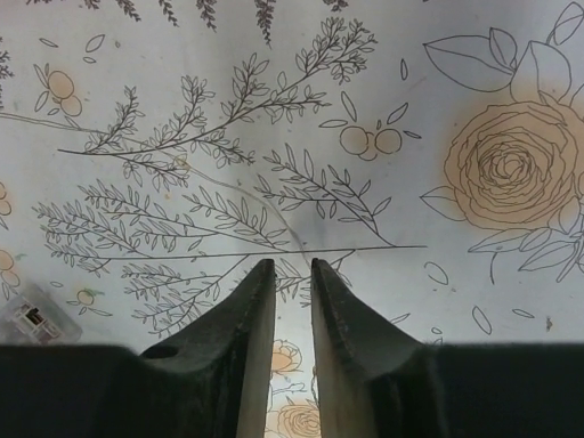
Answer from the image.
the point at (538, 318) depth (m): 0.152
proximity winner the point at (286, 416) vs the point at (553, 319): point at (553, 319)
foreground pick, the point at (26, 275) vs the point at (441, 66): point at (441, 66)
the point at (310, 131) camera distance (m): 0.143
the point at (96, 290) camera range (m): 0.196
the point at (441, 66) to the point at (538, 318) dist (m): 0.092
